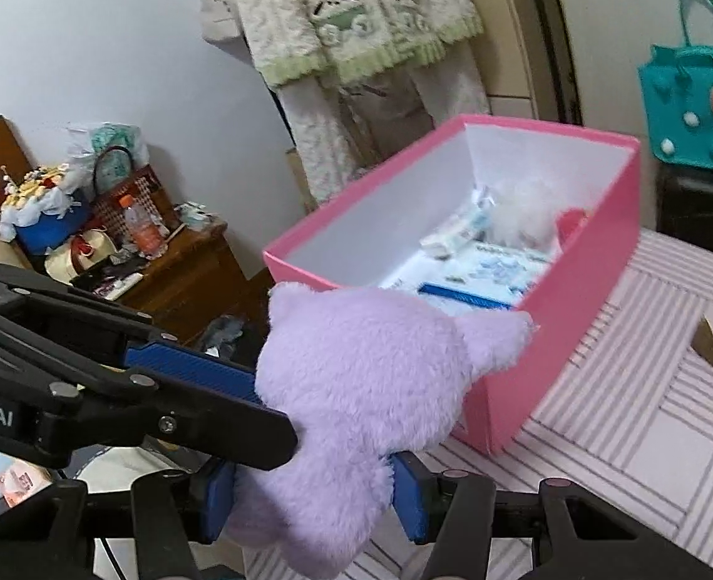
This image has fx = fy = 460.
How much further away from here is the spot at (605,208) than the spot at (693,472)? about 74 millimetres
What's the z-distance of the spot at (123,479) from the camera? about 644 millimetres
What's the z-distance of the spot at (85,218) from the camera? about 1054 millimetres
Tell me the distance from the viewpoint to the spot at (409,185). about 452 millimetres
